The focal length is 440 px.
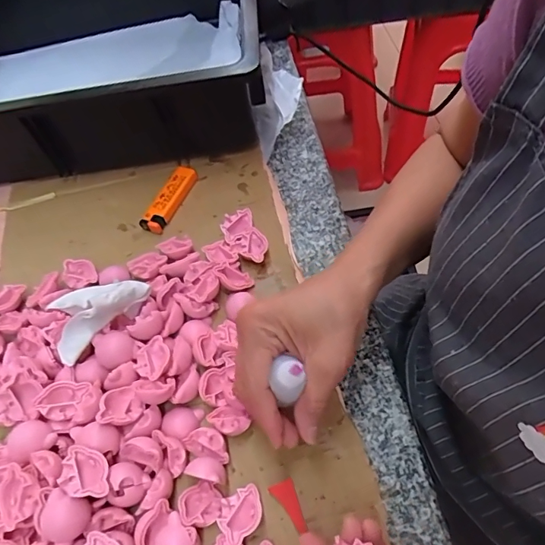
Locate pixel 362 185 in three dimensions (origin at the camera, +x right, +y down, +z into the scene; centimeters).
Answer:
(31.8, -30.1, 156.2)

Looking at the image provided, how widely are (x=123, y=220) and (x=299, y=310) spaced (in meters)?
0.28

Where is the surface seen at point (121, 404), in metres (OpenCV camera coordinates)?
(-0.109, 0.097, 0.319)

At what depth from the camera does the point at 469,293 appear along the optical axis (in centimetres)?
23.7

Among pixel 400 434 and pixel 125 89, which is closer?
pixel 400 434

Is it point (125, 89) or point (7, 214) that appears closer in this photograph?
point (125, 89)

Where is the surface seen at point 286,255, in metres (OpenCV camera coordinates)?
(0.014, -0.015, 0.420)

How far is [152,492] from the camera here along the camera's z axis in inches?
11.13

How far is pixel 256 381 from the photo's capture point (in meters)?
0.26

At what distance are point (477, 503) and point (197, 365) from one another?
9.44 inches

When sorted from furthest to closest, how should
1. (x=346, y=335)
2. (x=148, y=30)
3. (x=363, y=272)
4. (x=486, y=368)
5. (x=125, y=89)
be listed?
(x=148, y=30)
(x=125, y=89)
(x=363, y=272)
(x=346, y=335)
(x=486, y=368)

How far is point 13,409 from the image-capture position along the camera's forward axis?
31.8 centimetres

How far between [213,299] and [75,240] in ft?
0.57

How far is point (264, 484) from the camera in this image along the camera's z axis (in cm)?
29.9

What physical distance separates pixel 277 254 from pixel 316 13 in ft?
2.60

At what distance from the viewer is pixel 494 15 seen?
0.900ft

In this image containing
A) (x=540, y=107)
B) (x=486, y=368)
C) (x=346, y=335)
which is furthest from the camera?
(x=346, y=335)

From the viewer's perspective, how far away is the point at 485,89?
0.949 ft

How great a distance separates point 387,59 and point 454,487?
1647 mm

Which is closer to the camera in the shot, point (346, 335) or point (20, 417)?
point (346, 335)

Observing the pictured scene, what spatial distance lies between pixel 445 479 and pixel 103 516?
24.9 cm

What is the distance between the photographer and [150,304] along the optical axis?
375mm

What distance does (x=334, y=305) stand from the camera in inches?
10.67
